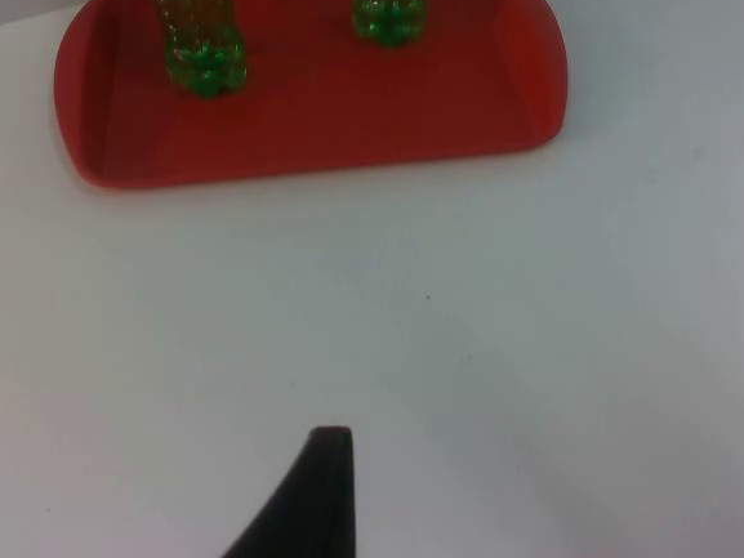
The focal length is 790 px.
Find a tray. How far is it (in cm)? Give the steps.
Location: (328, 101)
Endpoints: (54, 92), (562, 43)
Span in pixels = √((562 - 54)² + (92 - 43)²) = 510 px
Real span ≈ 37.9 cm
Distance from the camera = focal length · real span / span in pixels = 790 · 37.9 / 510 = 58.7 cm
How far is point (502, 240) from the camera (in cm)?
51.9
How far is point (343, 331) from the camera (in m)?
0.473
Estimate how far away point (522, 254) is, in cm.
51.1
